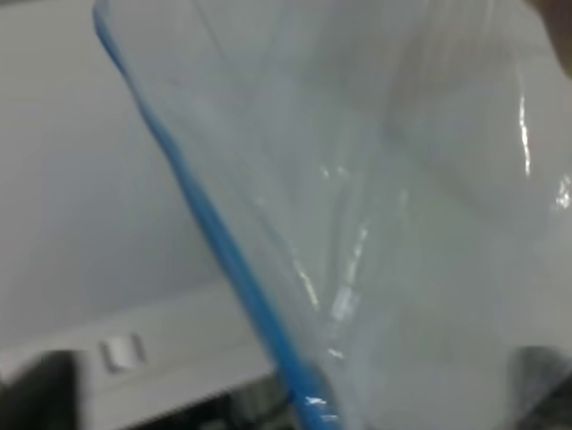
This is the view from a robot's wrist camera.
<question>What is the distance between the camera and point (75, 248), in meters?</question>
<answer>Estimated at 0.893 m.</answer>
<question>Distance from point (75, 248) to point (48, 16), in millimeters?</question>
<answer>approx 284 mm</answer>
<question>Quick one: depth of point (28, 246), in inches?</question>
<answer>Looks like 34.2 in.</answer>
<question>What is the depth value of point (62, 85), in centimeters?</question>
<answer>Approximately 78.2 cm.</answer>
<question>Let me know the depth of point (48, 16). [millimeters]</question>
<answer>It's 750 mm away.</answer>
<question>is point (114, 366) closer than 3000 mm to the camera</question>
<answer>yes</answer>
